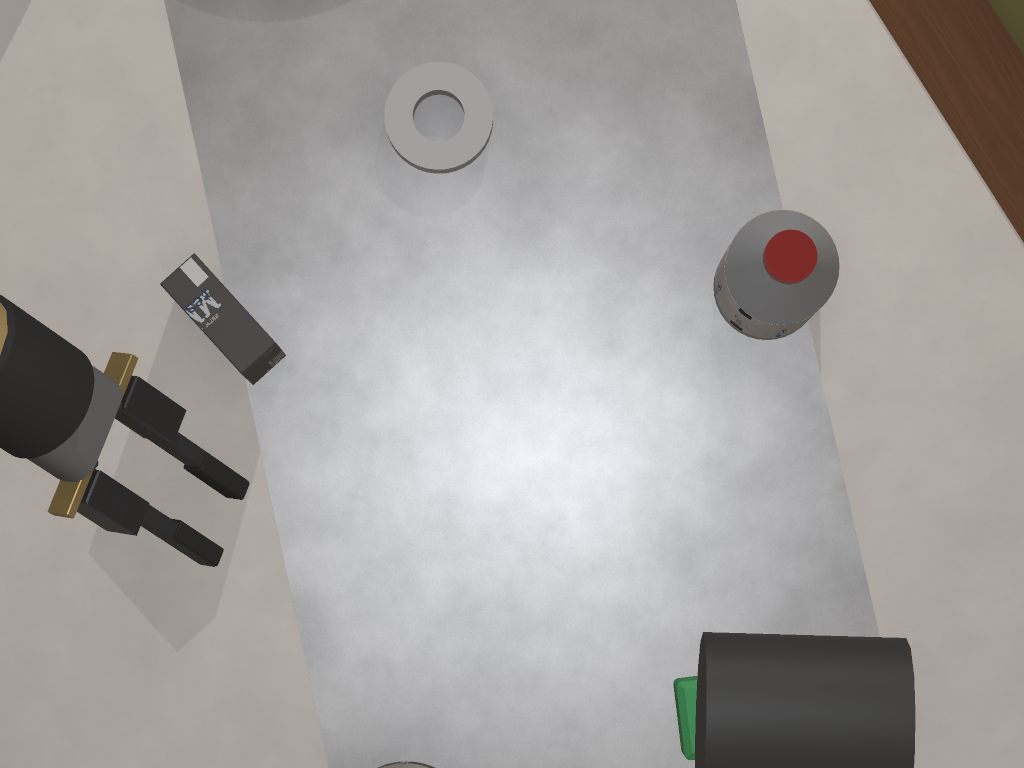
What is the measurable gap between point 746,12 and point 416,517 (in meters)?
0.375

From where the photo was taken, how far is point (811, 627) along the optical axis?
2.083 metres

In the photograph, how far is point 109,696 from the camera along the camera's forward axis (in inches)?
81.87

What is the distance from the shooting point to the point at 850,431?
2.092m

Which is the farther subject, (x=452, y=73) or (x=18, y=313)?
(x=452, y=73)

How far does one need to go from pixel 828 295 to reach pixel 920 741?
0.985 ft

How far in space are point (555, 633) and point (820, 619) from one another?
0.536ft

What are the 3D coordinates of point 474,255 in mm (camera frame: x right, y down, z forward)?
(-23, -80, 2099)

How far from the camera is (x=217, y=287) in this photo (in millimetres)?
2003

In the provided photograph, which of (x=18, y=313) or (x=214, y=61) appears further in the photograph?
(x=214, y=61)

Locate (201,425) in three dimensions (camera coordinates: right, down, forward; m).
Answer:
(-0.192, 0.026, 2.091)

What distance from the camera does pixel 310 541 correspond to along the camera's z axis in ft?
6.844

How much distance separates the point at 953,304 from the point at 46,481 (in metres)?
0.571

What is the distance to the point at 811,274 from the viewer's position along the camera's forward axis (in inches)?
76.37

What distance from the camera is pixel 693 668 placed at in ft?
6.828

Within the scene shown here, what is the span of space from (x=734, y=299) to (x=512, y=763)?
1.063ft

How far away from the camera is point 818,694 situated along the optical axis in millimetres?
1660

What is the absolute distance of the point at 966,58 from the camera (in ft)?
9.016

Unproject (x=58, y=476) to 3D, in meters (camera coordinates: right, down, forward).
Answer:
(-0.238, 0.048, 1.774)

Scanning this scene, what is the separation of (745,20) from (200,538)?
513mm
